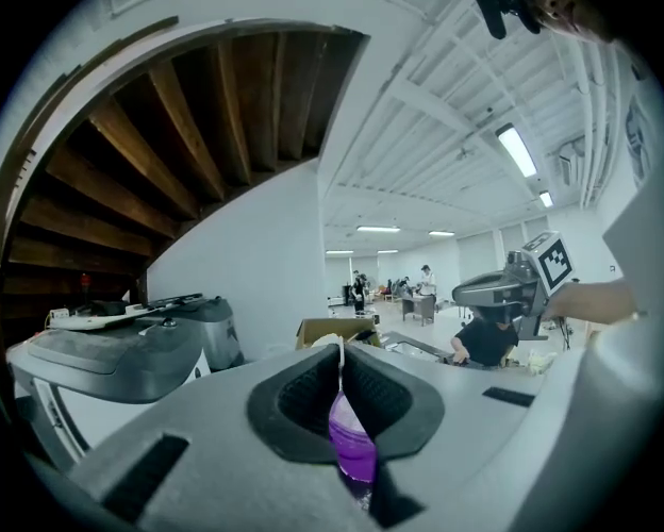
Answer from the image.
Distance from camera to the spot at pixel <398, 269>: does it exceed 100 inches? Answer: yep
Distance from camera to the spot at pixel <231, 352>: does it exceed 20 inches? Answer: yep
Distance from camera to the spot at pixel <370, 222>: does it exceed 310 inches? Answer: nope
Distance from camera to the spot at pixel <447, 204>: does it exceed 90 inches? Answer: yep
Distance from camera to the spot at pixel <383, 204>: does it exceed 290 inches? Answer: nope
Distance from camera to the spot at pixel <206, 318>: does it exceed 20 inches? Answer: yep
